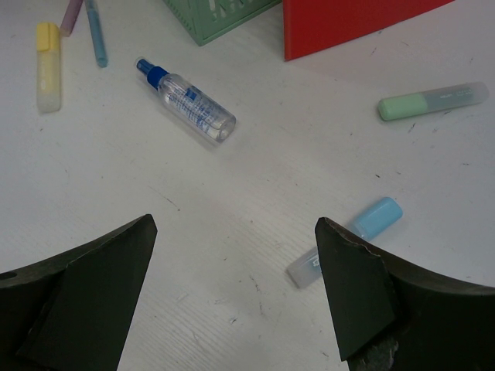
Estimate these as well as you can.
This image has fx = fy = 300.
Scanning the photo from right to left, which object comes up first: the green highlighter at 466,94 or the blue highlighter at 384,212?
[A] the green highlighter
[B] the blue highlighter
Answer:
A
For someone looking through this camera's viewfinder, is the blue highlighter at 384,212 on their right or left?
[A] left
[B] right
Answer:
B
